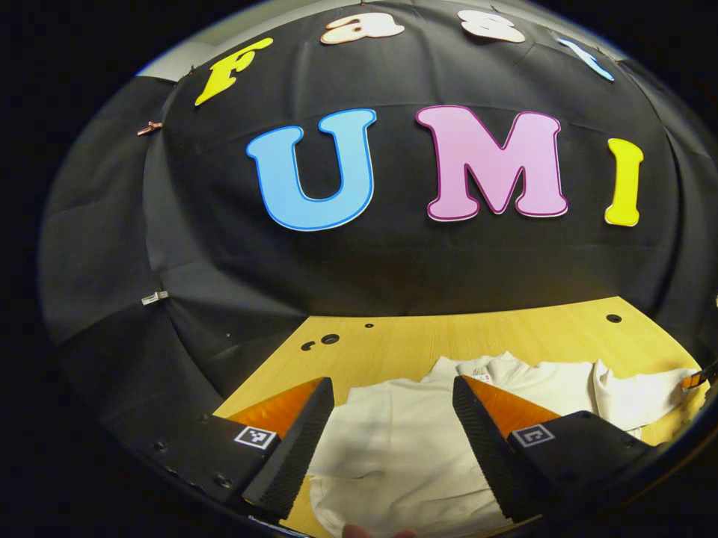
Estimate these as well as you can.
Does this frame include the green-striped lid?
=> Nope.
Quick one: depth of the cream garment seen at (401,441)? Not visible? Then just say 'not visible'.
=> 25.8 centimeters.
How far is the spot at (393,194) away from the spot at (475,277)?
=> 31.2 centimeters.
